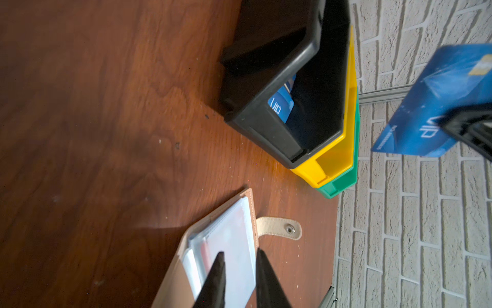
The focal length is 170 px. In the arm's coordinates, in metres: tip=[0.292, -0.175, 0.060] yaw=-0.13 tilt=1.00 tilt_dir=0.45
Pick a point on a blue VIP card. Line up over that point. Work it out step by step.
Blue VIP card: at (439, 106)
Going straight down, the gripper lands at: (189, 238)
Error right in the image ≈ 0.170 m
Error up in the image ≈ 0.099 m
Image right, in the arm's axes = (cos(yaw), sin(yaw)) = (cos(-0.13), sin(-0.13)) = (0.992, -0.130)
Image up, in the arm's axes = (-sin(yaw), cos(yaw)) = (0.130, 0.992)
Move = error right * image right + error up * image up = 0.170 * (0.992, -0.130) + 0.099 * (0.130, 0.992) = (0.182, 0.076) m
New position = tip + move = (0.292, -0.175) + (0.182, 0.076) = (0.474, -0.099) m
Distance to move = sqrt(0.182^2 + 0.076^2) = 0.197 m
Already lined up (within 0.02 m)? 0.197 >= 0.02, so no
